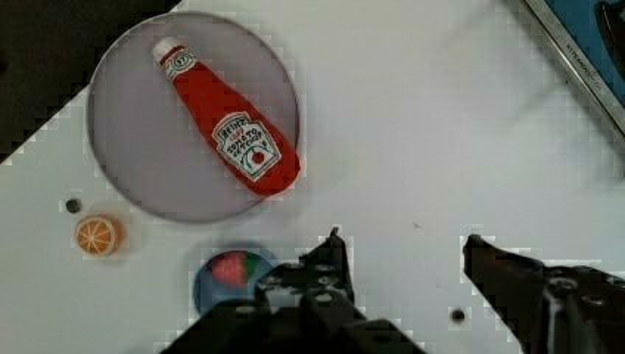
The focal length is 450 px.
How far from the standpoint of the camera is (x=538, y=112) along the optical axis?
1.833ft

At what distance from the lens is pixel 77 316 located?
1.793 ft

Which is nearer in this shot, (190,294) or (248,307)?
(248,307)

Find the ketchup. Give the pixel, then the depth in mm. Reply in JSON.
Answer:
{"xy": [232, 129], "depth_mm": 468}

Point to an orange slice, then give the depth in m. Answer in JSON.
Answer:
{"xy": [98, 235], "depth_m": 0.533}

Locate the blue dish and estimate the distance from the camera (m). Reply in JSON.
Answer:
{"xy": [221, 278], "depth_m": 0.506}

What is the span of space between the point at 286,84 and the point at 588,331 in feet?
1.569

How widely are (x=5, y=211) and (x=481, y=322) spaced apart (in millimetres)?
590

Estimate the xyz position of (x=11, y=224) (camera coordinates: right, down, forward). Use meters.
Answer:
(-0.374, 0.064, 0.552)

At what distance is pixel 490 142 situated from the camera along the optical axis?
1.831 feet

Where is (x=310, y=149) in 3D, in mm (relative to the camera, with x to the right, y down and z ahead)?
(-11, -27, 554)

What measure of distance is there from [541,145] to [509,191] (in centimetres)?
6.9

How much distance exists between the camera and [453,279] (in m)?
0.550

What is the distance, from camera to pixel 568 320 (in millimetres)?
117

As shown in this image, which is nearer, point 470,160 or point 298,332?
point 298,332

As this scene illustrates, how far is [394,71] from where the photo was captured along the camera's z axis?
0.557 m

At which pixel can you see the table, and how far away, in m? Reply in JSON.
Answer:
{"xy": [411, 133], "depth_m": 0.555}

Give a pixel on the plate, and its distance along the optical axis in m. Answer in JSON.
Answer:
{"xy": [126, 126], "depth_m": 0.532}

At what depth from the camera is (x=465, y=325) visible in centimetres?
54.6

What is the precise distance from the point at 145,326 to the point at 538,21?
604mm

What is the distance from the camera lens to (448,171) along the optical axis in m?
0.559
